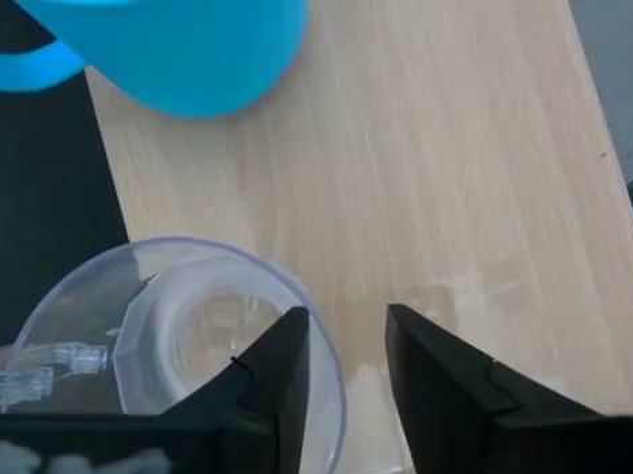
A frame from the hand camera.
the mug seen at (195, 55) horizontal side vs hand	Left
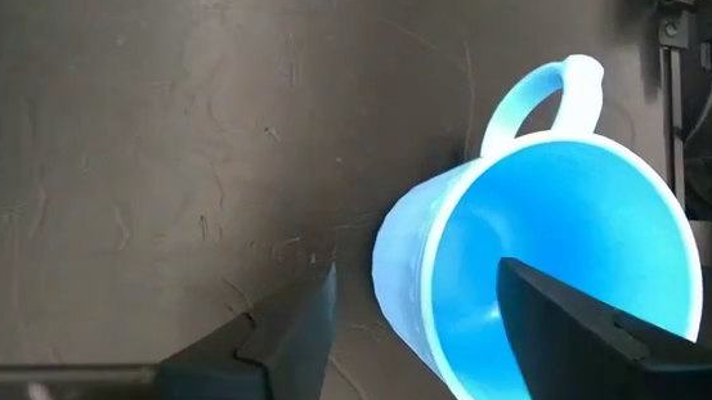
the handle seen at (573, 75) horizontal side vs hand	Right
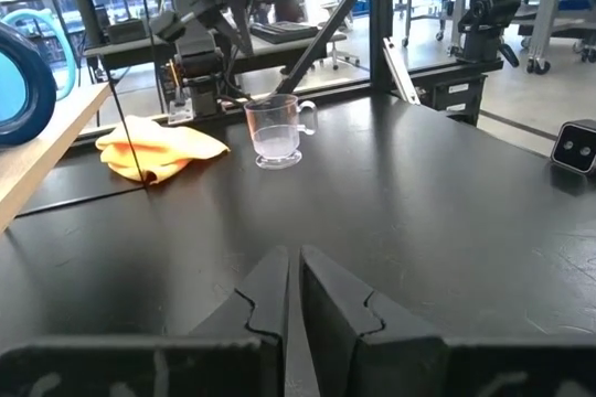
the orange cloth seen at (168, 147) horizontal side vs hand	Left
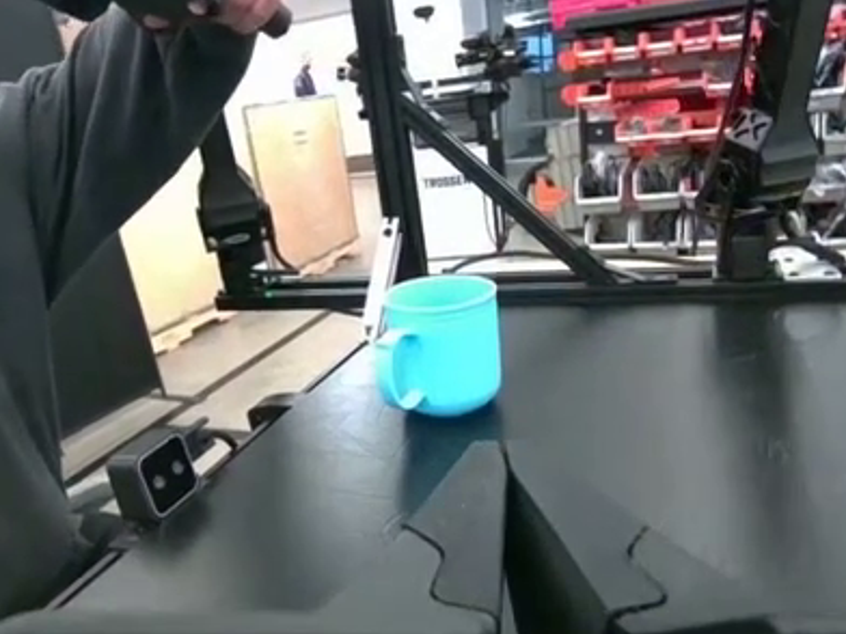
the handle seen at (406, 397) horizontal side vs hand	Left
